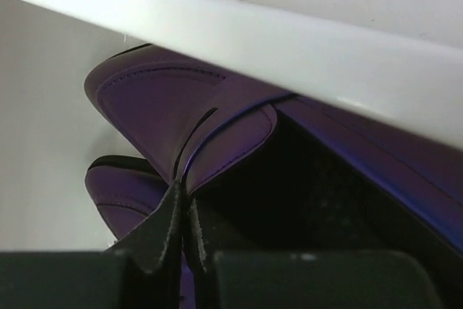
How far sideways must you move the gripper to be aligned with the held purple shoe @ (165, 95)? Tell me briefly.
Roughly 1.2 cm left.
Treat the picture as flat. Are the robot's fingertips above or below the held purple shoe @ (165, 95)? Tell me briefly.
The robot's fingertips appear below the held purple shoe @ (165, 95) in the picture.
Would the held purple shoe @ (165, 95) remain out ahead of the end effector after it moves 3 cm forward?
Yes.
